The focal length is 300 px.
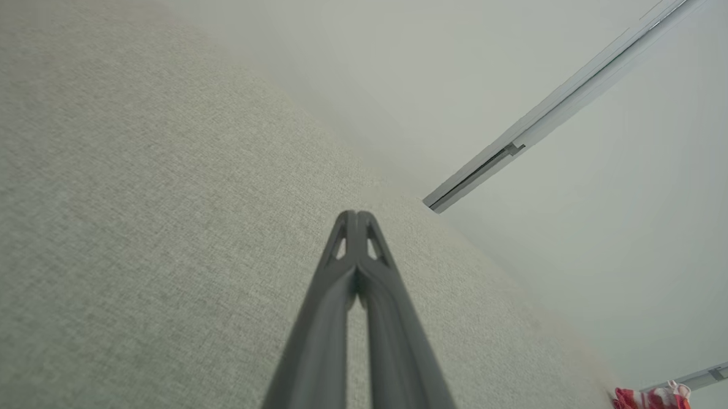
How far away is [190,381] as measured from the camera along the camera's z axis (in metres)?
0.137

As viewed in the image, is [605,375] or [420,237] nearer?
[420,237]

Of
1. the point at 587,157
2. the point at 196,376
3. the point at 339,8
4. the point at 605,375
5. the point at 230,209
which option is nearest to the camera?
the point at 196,376

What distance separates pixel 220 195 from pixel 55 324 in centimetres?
11.2

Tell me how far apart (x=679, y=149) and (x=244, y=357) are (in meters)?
0.910

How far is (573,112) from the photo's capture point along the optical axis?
62.2cm

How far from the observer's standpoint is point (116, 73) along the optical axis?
222 millimetres

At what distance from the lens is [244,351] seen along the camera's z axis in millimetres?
160

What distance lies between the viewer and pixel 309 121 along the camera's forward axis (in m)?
0.389

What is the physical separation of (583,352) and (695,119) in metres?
0.543

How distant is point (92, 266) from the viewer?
0.139m

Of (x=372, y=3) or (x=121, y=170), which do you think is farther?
(x=372, y=3)

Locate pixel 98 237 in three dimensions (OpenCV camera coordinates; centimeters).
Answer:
(-13.5, 1.7, 14.8)

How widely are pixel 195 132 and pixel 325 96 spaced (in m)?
0.493

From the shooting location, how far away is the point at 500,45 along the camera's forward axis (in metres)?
0.580

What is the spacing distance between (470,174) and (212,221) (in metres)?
0.666

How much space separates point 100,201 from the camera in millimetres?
159

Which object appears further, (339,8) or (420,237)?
(339,8)

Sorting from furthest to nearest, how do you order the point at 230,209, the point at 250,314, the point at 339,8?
1. the point at 339,8
2. the point at 230,209
3. the point at 250,314

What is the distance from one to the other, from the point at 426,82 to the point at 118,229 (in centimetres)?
61.6

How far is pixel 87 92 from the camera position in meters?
0.195

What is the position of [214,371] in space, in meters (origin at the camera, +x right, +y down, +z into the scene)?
(-0.074, 0.083, 0.146)

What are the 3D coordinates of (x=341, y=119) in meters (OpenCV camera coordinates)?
(-0.052, -0.203, 0.709)
